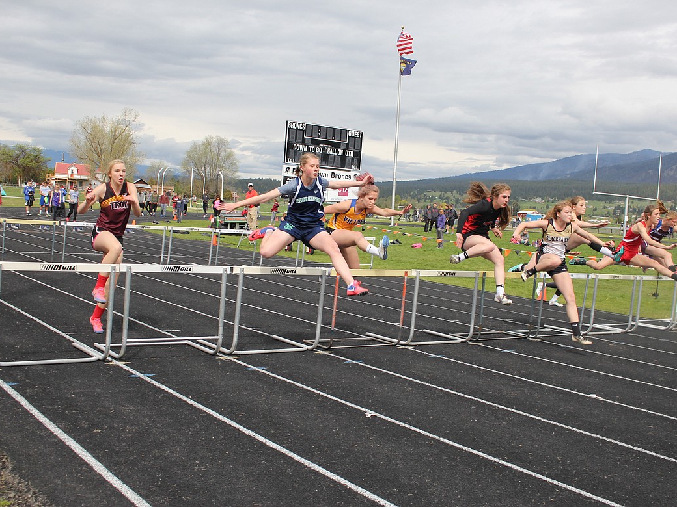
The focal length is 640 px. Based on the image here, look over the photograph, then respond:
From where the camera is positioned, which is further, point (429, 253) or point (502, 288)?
point (429, 253)

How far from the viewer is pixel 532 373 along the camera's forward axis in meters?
7.32

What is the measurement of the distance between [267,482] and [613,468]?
2.47 metres

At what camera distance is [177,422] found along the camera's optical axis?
4.83 meters

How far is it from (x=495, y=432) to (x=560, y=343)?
191 inches

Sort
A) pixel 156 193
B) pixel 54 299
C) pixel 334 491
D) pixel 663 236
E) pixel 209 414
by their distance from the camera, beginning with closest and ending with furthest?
pixel 334 491, pixel 209 414, pixel 54 299, pixel 663 236, pixel 156 193

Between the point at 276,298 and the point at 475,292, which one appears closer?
the point at 475,292

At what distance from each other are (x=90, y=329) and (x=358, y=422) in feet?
13.6

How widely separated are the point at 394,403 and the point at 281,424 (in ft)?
3.98

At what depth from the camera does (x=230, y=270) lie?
686cm

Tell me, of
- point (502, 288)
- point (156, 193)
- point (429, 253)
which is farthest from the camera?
point (156, 193)

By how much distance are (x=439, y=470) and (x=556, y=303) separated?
982cm

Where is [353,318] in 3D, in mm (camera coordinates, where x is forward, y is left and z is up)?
(10325, -237, -1044)

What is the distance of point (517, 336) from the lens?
976cm

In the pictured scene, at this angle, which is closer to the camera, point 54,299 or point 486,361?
point 486,361

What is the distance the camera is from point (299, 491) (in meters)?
3.79

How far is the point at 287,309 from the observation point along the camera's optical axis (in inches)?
415

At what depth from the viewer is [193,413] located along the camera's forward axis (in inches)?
200

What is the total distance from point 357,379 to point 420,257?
55.3ft

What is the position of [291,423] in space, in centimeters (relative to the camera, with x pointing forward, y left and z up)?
(499, 37, -132)

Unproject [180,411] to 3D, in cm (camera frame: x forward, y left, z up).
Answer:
(509, 124, -125)

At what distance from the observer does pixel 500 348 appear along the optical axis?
8699mm

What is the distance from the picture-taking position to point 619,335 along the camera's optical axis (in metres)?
10.8
